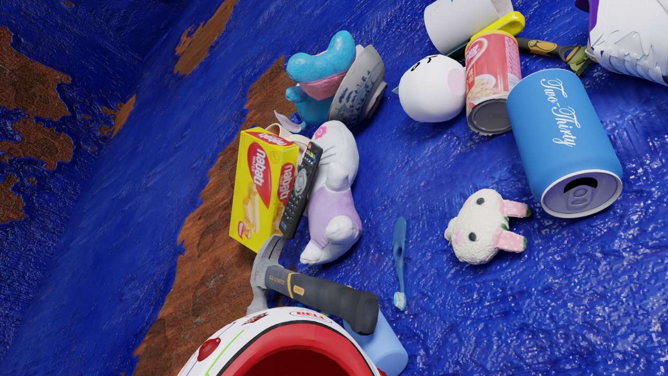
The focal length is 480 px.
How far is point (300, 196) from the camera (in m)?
0.680
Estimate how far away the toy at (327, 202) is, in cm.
71.9
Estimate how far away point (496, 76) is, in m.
0.567
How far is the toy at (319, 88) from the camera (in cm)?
84.8
